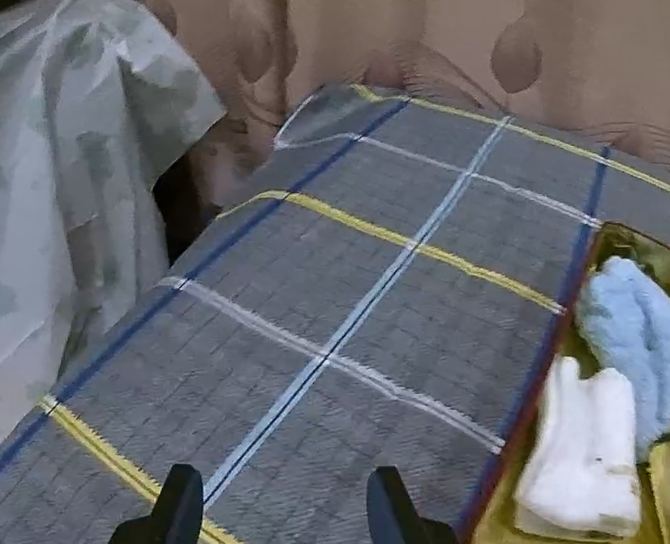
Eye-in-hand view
Say the depth of the point at (436, 292). Don't use digits. Twelve inches
Can you measure the point at (48, 227) to the point at (637, 292)? Don't use digits. Twenty-four inches
At what distance from the camera does the point at (621, 147) appear? Don't use digits. Seventeen inches
How far is the point at (621, 147) away from the point at (261, 518)? Don't use digits. Eighteen inches
depth of the point at (620, 185)
Don't use digits. Sixteen inches
Is the point at (93, 235) or the point at (261, 518) the nearer one? The point at (261, 518)
Looking at this photo, what's the depth of the point at (48, 227)? Don't use digits. Twenty-two inches
